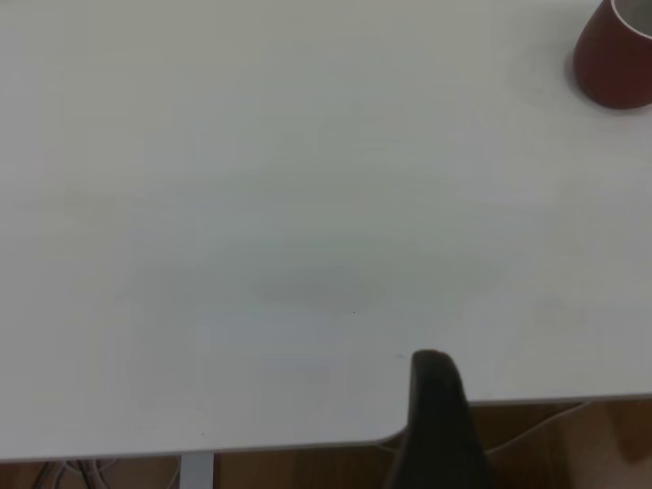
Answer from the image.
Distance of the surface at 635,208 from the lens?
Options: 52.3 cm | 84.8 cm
52.3 cm
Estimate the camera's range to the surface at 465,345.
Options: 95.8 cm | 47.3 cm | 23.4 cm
47.3 cm
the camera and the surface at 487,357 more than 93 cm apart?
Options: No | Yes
No
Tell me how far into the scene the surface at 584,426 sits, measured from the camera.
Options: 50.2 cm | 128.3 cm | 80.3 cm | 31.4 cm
128.3 cm
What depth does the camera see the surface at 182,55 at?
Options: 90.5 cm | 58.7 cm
58.7 cm
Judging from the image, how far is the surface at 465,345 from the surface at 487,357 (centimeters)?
1.8 cm
